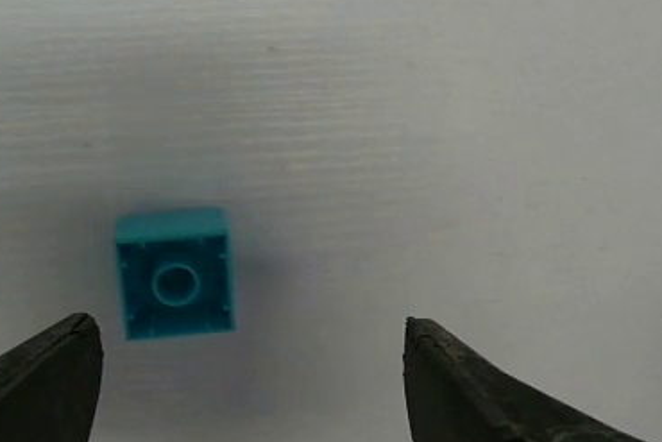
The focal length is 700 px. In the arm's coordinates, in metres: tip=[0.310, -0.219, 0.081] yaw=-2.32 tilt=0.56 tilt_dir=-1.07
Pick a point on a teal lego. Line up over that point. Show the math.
Teal lego: pixel (178, 274)
Spot straight below the gripper: (221, 250)
Offset right in the image: about -0.012 m
Offset up in the image: about -0.009 m
Image right, in the arm's axes = (cos(yaw), sin(yaw)) = (cos(-2.32), sin(-2.32)) = (-0.681, -0.732)
Image up, in the arm's axes = (-sin(yaw), cos(yaw)) = (0.732, -0.681)
Move = offset right * image right + offset up * image up = -0.012 * (-0.681, -0.732) + (-0.009) * (0.732, -0.681) = (0.002, 0.015) m
Target = tip + move = (0.310, -0.219) + (0.002, 0.015) = (0.312, -0.204) m
Distance to move = sqrt(0.002^2 + 0.015^2) = 0.015 m
Lined up before moving (within 0.02 m)? 0.015 < 0.02, so yes
